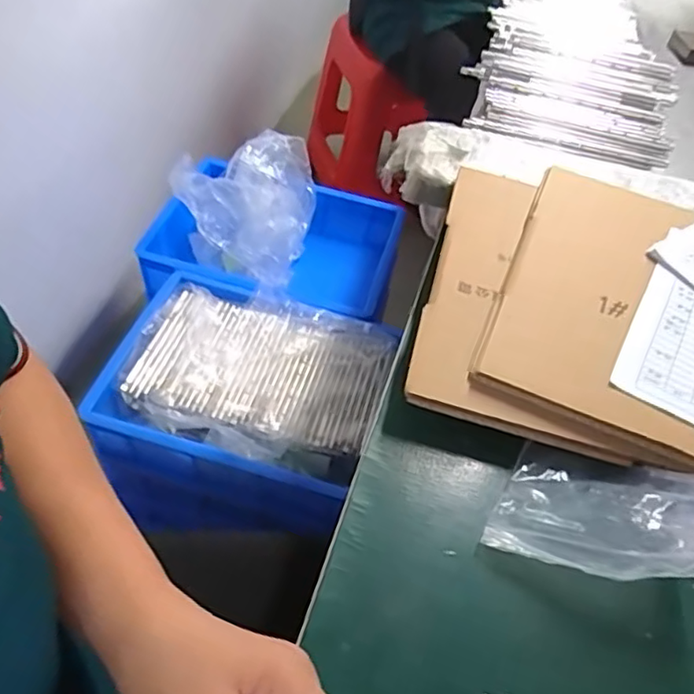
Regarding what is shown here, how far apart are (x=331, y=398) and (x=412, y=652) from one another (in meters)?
0.520

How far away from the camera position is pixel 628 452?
428 mm

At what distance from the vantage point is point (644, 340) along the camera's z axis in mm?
471

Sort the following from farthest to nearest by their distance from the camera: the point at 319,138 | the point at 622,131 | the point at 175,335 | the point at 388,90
the point at 319,138, the point at 388,90, the point at 175,335, the point at 622,131

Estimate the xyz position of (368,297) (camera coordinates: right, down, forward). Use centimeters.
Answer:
(4.6, -10.4, 128.7)

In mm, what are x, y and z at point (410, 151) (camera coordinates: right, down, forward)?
(69, -213, 662)

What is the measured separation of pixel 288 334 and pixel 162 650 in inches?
27.79

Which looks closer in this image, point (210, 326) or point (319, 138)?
point (210, 326)

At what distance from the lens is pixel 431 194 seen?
2.044ft

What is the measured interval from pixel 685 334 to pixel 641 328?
38mm

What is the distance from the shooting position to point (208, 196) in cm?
102.6

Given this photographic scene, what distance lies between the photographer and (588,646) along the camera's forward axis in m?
0.365

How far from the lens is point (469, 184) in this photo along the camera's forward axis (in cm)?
60.2

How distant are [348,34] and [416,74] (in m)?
0.307

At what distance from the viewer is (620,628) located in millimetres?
374

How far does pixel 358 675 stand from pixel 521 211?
1.353 ft

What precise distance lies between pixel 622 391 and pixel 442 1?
3.962ft

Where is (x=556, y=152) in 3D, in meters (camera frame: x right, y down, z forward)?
(0.237, -0.220, 0.687)

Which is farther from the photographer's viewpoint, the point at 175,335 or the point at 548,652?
the point at 175,335

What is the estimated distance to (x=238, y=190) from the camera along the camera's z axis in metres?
1.028

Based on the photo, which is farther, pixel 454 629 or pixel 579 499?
pixel 579 499

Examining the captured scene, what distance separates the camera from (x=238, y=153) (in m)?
1.035

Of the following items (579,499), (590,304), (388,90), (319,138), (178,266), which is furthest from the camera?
(319,138)
